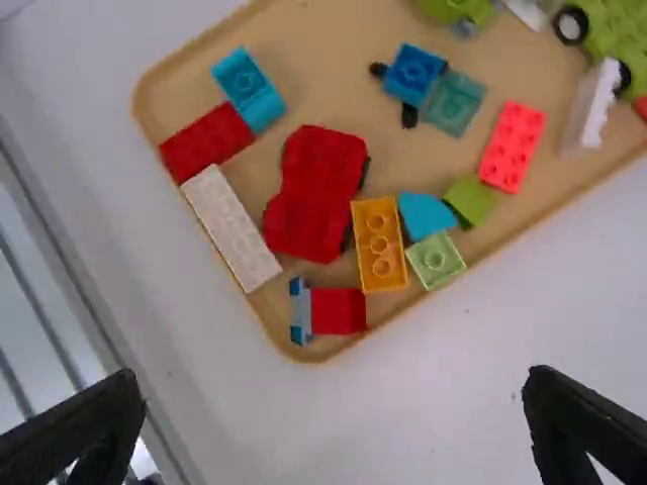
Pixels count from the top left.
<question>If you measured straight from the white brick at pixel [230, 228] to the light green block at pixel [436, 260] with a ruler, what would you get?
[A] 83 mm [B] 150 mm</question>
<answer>B</answer>
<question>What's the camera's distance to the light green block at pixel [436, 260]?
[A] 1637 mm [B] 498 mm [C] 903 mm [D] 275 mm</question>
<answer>D</answer>
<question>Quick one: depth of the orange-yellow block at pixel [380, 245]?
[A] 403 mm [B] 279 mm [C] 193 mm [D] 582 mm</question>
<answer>B</answer>
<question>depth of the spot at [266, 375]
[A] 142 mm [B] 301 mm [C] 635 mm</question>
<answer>B</answer>
